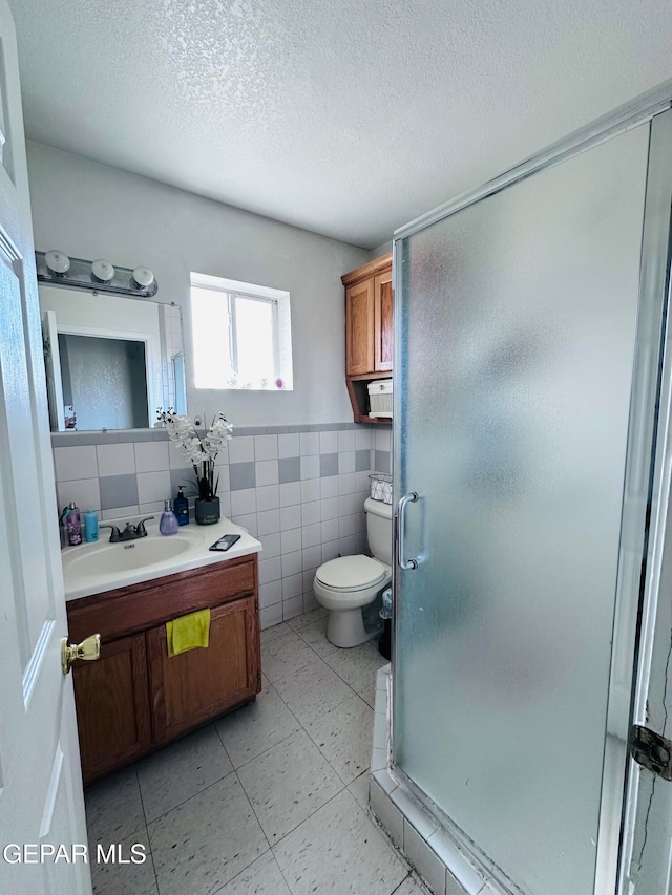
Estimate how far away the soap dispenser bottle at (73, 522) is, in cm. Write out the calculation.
Edges: (71, 503), (75, 546)
Actual size ≈ 17.4 cm
Apparent size = sqrt((75 - 71)^2 + (546 - 503)^2) = 43 px
Focal length ≈ 370 px
Depth = focal length * actual size / apparent size = 370 * 17.4 / 43 = 149.7 cm
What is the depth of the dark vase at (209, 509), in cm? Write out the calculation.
Edges: (207, 499), (207, 525)
Actual size ≈ 12.6 cm
Apparent size = 525 - 499 = 26 px
Depth = focal length * actual size / apparent size = 370 * 12.6 / 26 = 179.3 cm
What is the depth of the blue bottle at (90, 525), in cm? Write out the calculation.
Edges: (91, 510), (92, 543)
Actual size ≈ 13.5 cm
Apparent size = sqrt((92 - 91)^2 + (543 - 510)^2) = 33 px
Depth = focal length * actual size / apparent size = 370 * 13.5 / 33 = 151.4 cm
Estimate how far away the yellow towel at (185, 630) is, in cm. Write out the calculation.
Edges: (166, 638), (210, 626)
Actual size ≈ 17.2 cm
Apparent size = sqrt((210 - 166)^2 + (638 - 626)^2) = 46 px
Depth = focal length * actual size / apparent size = 370 * 17.2 / 46 = 138.3 cm
